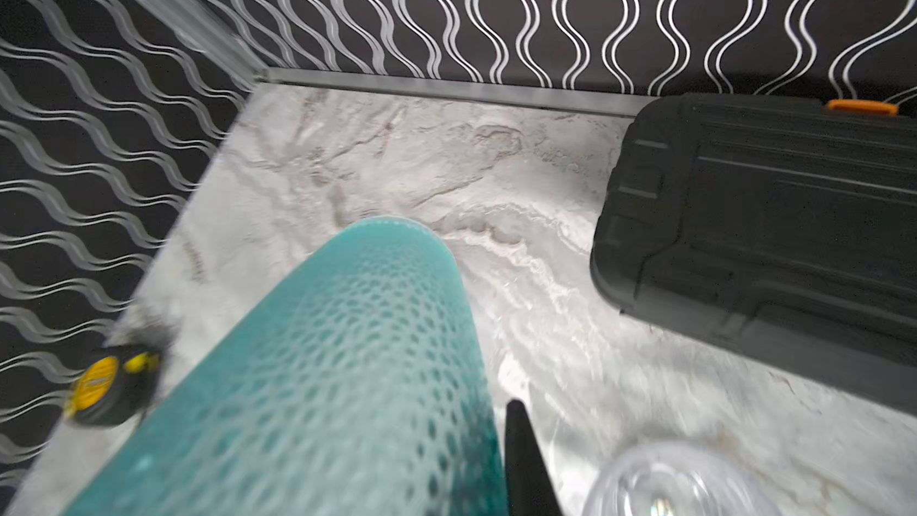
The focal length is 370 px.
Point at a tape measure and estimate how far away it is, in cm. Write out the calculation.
Location: (111, 391)
Opposite edges: (84, 373), (150, 399)
Size in pixels = sqrt((150 - 84)^2 + (399 - 373)^2) = 71 px
Physical size ≈ 7.3 cm
Distance from the camera = focal length * physical size / size in pixels = 370 * 7.3 / 71 = 38.0 cm
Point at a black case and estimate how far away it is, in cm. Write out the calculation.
Location: (855, 229)
Opposite edges: (804, 376), (891, 117)
Size in pixels = sqrt((891 - 804)^2 + (376 - 117)^2) = 273 px
Physical size ≈ 14.0 cm
Distance from the camera = focal length * physical size / size in pixels = 370 * 14.0 / 273 = 19.0 cm
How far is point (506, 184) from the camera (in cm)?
33.5
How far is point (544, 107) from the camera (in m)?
0.36
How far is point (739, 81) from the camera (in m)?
0.32
